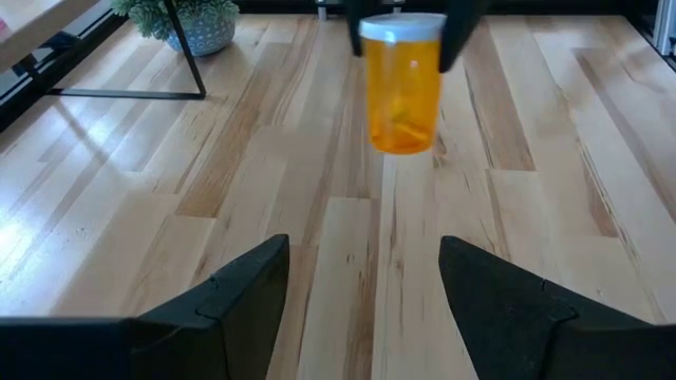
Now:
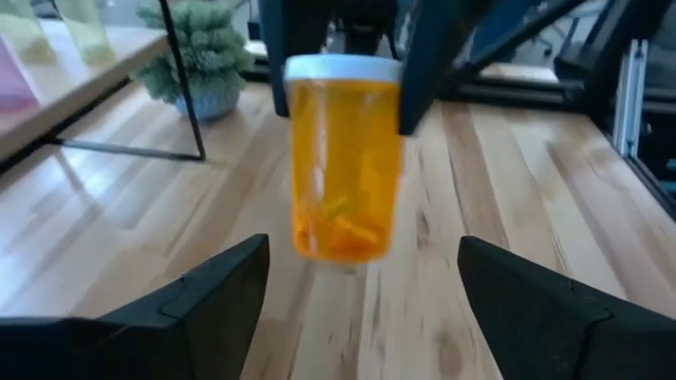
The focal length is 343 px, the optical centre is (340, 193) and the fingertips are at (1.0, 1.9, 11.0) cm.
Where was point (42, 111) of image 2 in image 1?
[12, 35]
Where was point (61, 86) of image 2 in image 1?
[32, 10]
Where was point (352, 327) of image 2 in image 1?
[369, 248]
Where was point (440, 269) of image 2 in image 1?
[459, 187]
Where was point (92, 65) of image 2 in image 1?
out of view
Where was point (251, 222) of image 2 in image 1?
[259, 154]
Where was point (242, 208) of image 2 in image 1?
[248, 141]
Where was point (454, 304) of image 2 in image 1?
[475, 221]
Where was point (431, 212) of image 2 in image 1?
[447, 131]
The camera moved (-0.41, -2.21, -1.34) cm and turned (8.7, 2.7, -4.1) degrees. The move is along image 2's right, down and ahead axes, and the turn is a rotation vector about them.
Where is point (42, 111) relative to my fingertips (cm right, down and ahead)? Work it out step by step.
In image 1: (12, 35)
Lens distortion: small
Corrected for the turn = (12, 35) rotated by (-8.7, -2.7, 4.1) degrees = (12, 66)
Parallax in y = 66 - 111 = -45 px
Pixels from centre = 66 - 193 = -127 px
Depth = (focal length * move down - pixels from centre * move ahead) / parallax = (343 * (-2.21) - (-127) * (-1.34)) / (-45) = (-758.03 - 170.18) / (-45) = -928.21 / (-45) = 20.6 cm
Right of the camera: about -18.1 cm
Down from the camera: about -5.0 cm
From the fingertips = (right, down, depth) - fingertips = (-18.1, -5.0, 20.6) - (1.0, 1.9, 11.0) = (-19.1, -6.9, 9.6) cm
Between the fingers? no
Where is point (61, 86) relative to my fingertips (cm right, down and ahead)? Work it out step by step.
In image 1: (32, 10)
Lens distortion: small
Corrected for the turn = (32, 10) rotated by (-8.7, -2.7, 4.1) degrees = (37, 45)
Parallax in y = 45 - 86 = -41 px
Pixels from centre = 45 - 193 = -148 px
Depth = (focal length * move down - pixels from centre * move ahead) / parallax = (343 * (-2.21) - (-148) * (-1.34)) / (-41) = (-758.03 - 198.32) / (-41) = -956.35 / (-41) = 23.3 cm
Right of the camera: about -19.2 cm
Down from the camera: about -7.4 cm
From the fingertips = (right, down, depth) - fingertips = (-19.2, -7.4, 23.3) - (1.0, 1.9, 11.0) = (-20.2, -9.3, 12.3) cm
Between the fingers? no
